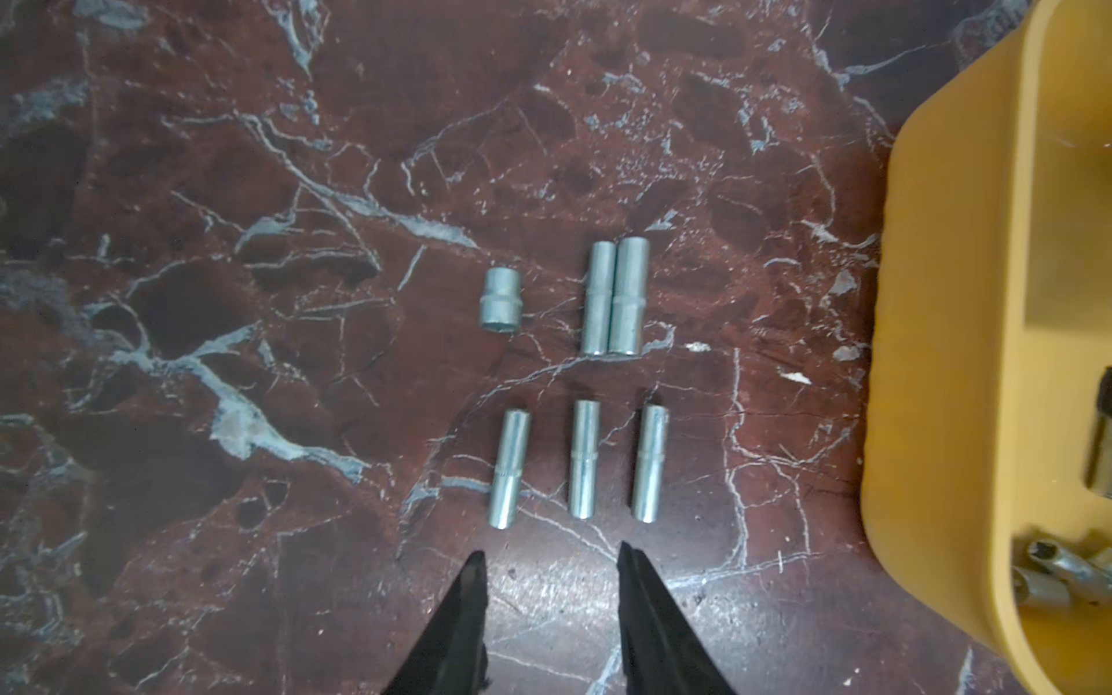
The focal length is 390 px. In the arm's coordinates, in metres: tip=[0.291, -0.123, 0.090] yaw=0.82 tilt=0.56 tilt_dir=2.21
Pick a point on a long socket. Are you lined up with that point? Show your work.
Long socket: pixel (515, 423)
Going straight down, the gripper lands at: (534, 483)
Offset right in the picture: about -0.009 m
Offset up in the picture: about 0.026 m
Picture right, in the arm's axes = (cos(yaw), sin(yaw)) = (cos(0.82), sin(0.82)) = (0.682, 0.731)
Picture up, in the arm's axes = (-sin(yaw), cos(yaw)) = (-0.731, 0.682)
Move = offset right * picture right + offset up * picture up = -0.009 * (0.682, 0.731) + 0.026 * (-0.731, 0.682) = (-0.025, 0.011) m
Goal = tip + move = (0.291, -0.123) + (-0.025, 0.011) = (0.266, -0.112) m
Distance to move = sqrt((-0.025)^2 + 0.011^2) = 0.027 m
Lined up (within 0.02 m)? 0.027 >= 0.02, so no
